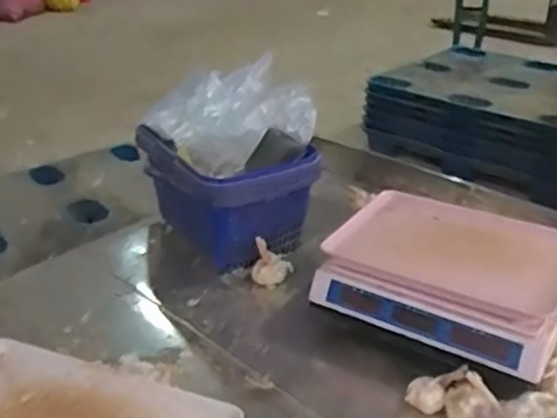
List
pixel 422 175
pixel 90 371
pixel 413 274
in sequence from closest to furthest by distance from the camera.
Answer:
pixel 90 371, pixel 413 274, pixel 422 175

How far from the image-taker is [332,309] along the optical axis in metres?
0.97

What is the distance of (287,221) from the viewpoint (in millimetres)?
1173

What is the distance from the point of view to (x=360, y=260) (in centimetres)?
97.4

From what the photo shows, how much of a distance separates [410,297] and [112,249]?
570mm

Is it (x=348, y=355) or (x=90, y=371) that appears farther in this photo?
(x=348, y=355)

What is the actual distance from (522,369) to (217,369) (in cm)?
40.5

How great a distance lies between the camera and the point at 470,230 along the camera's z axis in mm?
1025

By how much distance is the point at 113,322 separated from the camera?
3.425 feet

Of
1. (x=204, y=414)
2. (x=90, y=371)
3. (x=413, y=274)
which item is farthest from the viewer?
(x=413, y=274)

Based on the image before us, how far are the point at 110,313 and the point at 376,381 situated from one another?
43.7 centimetres

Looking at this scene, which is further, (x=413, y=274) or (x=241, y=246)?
(x=241, y=246)

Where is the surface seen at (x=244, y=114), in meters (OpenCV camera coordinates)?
(-0.061, -0.172, 1.189)

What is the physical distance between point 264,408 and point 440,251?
1.126ft

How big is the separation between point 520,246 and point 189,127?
65.4 cm

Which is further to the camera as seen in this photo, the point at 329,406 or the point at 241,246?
the point at 241,246

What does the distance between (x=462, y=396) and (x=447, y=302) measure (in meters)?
0.12

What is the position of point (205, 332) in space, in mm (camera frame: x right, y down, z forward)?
(-111, 188, 1018)

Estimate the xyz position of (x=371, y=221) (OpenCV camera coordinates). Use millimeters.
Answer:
(148, 19, 1049)

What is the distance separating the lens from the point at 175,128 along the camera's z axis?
1.28 meters

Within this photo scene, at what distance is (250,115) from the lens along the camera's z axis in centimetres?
118.9

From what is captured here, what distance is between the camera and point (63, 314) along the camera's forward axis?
1.06m

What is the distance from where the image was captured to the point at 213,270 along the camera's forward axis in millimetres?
1155
